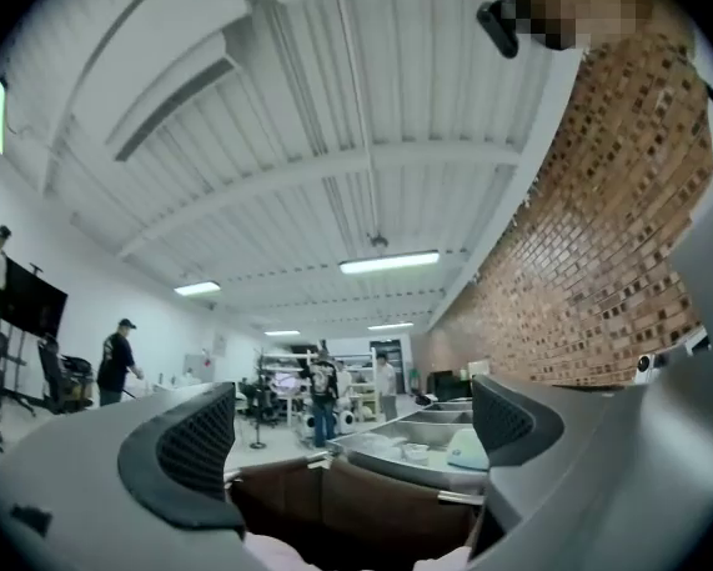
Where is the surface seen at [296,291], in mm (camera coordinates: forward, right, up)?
(3877, -1264, -129)

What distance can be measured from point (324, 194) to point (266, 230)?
94.5 centimetres

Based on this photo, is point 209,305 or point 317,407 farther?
point 209,305

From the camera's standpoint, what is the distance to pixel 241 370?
4.75 m

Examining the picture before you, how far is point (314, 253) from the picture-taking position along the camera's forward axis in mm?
2715

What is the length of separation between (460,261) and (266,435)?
15.670 feet

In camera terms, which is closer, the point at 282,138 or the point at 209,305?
the point at 282,138

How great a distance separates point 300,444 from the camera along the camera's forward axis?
2.73m

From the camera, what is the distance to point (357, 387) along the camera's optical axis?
16.800 feet

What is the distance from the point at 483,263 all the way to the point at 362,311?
338.8 centimetres

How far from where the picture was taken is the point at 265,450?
2300mm

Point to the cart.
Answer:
(337,505)

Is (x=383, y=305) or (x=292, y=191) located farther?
(x=383, y=305)

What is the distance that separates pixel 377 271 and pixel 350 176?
1798 mm

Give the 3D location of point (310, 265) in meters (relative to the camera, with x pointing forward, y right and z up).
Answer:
(3.009, -0.750, 0.327)

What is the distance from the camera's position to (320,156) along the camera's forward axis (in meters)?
1.42

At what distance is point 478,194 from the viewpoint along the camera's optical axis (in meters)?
1.75

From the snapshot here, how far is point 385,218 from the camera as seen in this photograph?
214.1 centimetres
